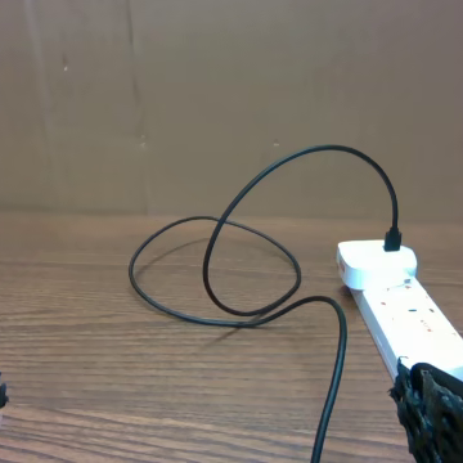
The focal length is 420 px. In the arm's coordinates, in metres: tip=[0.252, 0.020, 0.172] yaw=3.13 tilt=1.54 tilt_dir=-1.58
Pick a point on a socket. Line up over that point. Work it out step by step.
Socket: pixel (413, 315)
Spot straight below the gripper: below the image
Gap right in the image ≈ 0.180 m
Gap up in the image ≈ 0.227 m
Image right, in the arm's axes = (cos(yaw), sin(yaw)) = (cos(3.13), sin(3.13)) = (-1.000, 0.012)
Image up, in the arm's axes = (-sin(yaw), cos(yaw)) = (-0.012, -1.000)
Move = gap right × image right + gap up × image up = 0.180 × (-1.000, 0.012) + 0.227 × (-0.012, -1.000) = (-0.183, -0.225) m
Target = tip + move = (0.252, 0.020) + (-0.183, -0.225) = (0.069, -0.205) m
Length of the move = √((-0.183)² + (-0.225)²) = 0.290 m
Lined up before moving (within 0.02 m)? 0.290 ≥ 0.02, so no
